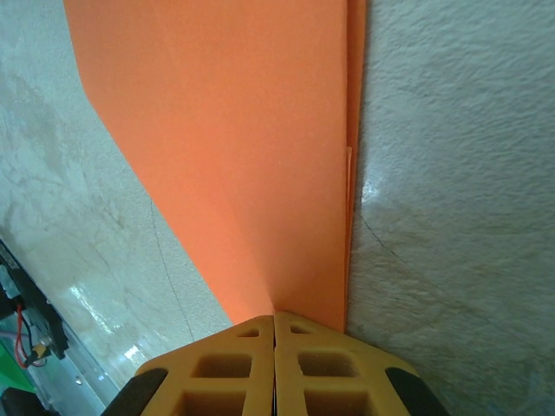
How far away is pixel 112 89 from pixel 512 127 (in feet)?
0.342

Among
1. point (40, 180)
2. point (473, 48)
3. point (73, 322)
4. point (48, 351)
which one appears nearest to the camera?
point (473, 48)

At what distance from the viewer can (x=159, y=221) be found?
0.116 metres

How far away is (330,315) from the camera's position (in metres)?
0.078

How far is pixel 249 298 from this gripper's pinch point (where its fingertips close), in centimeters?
1.2

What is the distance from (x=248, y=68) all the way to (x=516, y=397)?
7.6 centimetres

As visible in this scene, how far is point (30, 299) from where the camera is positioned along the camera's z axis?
1.057ft

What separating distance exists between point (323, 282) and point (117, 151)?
0.280ft

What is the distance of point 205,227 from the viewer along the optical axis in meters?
0.098

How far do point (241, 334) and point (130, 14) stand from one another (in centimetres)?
8.3

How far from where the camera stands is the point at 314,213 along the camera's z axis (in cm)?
7.0

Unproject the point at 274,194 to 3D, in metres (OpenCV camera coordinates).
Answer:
(0.000, -0.002, 0.075)

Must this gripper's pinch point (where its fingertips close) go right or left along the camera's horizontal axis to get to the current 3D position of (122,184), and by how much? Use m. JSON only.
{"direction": "left", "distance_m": 0.056}

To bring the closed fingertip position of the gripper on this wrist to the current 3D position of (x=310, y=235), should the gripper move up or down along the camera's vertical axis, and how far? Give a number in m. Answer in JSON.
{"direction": "up", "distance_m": 0.028}

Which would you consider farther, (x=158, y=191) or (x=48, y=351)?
(x=48, y=351)

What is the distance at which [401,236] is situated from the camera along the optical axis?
60 millimetres

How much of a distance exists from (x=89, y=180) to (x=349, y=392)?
5.15 inches

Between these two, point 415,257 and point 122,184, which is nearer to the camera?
point 415,257

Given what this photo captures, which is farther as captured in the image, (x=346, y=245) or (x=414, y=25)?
(x=346, y=245)

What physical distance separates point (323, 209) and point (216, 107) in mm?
34

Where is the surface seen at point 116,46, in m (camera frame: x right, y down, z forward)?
(-0.044, -0.044, 0.094)

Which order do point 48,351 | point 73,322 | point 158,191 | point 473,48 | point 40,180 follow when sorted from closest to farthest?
point 473,48 < point 158,191 < point 40,180 < point 73,322 < point 48,351

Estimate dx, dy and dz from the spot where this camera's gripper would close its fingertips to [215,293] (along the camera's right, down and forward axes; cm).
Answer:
(-2.0, -0.6, 1.5)

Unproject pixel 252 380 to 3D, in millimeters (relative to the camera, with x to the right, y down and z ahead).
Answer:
(-4, 31, 60)

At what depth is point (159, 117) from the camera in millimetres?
94

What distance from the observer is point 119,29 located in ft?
0.296

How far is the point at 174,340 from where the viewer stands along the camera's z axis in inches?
5.84
